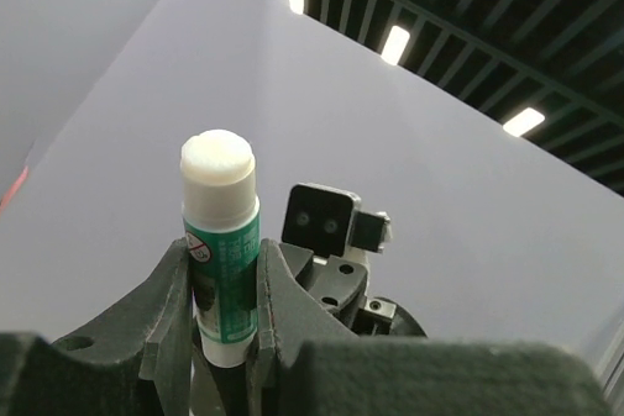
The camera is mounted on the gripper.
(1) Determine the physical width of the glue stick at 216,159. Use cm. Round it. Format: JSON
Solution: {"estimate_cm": 2}
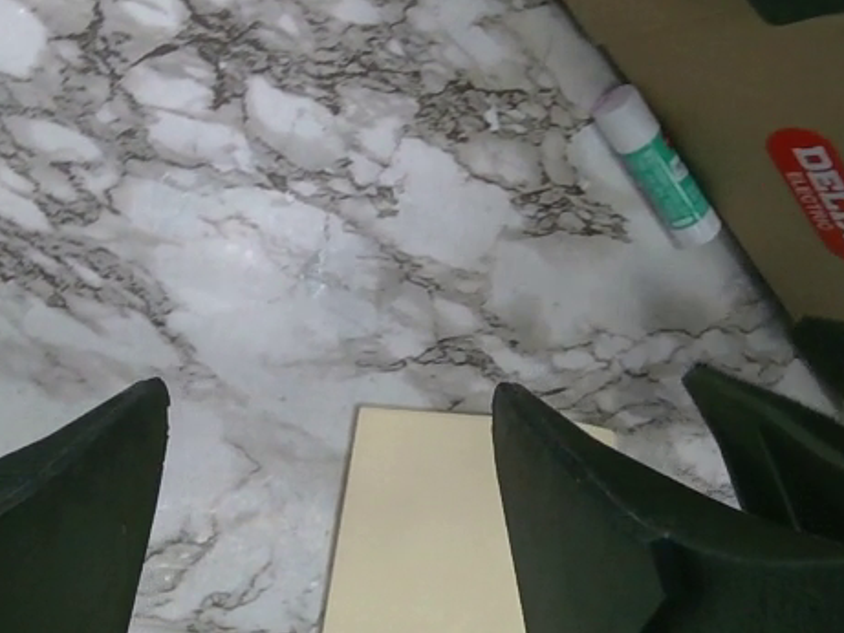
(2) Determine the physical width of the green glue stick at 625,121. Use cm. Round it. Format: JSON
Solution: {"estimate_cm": 2}
